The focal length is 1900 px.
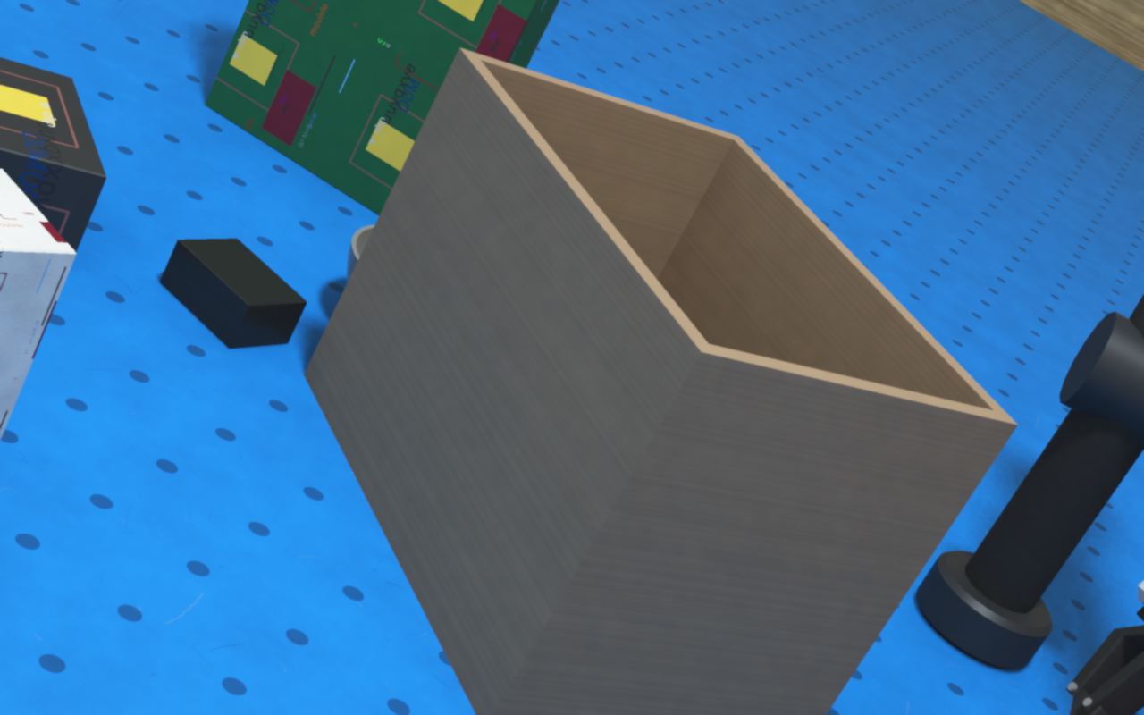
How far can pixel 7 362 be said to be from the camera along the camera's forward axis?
0.762 m

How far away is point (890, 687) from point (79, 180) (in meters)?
0.553

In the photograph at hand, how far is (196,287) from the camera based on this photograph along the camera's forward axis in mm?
1112

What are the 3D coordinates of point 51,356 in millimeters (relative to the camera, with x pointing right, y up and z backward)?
(-276, 1, -1003)

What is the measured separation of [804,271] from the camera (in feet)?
3.471

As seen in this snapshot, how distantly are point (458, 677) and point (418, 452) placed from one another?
129 millimetres

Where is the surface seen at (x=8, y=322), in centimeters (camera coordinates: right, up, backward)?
(-22.3, 1.4, -74.9)

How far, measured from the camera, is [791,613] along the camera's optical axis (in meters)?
0.936

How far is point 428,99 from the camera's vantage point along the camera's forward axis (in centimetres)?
134.2

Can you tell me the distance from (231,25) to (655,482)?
2.862 feet

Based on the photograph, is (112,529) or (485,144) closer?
(112,529)

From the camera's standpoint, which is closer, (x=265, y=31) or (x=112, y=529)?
(x=112, y=529)

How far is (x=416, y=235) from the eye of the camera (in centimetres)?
103.4

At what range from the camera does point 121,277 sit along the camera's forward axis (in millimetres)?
1114

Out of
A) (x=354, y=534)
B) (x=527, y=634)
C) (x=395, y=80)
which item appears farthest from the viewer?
(x=395, y=80)

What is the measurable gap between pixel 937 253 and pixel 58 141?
1145mm

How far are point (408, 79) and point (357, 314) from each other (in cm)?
31.9

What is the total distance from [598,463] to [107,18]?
2.547ft

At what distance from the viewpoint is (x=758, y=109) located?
85.67 inches

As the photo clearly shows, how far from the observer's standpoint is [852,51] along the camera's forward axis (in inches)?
107.38

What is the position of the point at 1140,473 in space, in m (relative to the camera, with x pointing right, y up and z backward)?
(0.506, -0.103, -1.685)

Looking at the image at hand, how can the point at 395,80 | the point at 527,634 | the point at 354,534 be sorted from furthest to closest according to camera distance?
the point at 395,80, the point at 354,534, the point at 527,634

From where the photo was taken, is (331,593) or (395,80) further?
(395,80)
